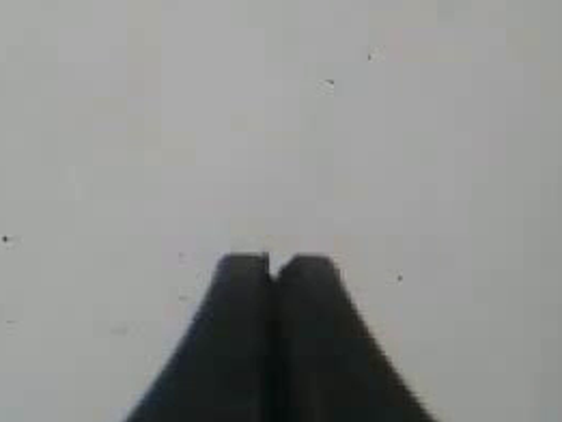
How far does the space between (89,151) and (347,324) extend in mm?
226

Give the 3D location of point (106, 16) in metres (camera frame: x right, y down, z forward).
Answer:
(-0.059, -0.065, 0.351)

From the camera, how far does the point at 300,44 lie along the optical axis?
13.16 inches

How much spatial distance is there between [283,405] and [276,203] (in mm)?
203

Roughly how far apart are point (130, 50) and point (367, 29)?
0.08 meters

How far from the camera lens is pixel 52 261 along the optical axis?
291 millimetres

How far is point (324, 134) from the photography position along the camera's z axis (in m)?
0.31

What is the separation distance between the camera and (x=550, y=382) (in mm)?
257

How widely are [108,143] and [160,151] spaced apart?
1.7 centimetres

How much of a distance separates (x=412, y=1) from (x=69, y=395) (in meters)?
0.17

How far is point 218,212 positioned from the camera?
296mm

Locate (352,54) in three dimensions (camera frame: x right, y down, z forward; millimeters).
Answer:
(22, -49, 329)

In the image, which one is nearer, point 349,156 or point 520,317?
point 520,317

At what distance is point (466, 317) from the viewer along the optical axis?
10.61 inches

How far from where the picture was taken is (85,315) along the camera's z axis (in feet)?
0.92

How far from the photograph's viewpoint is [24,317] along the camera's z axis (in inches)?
11.05

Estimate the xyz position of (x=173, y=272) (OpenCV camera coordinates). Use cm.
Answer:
(-2.8, 1.6, 28.5)

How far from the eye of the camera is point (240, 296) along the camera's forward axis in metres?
0.11
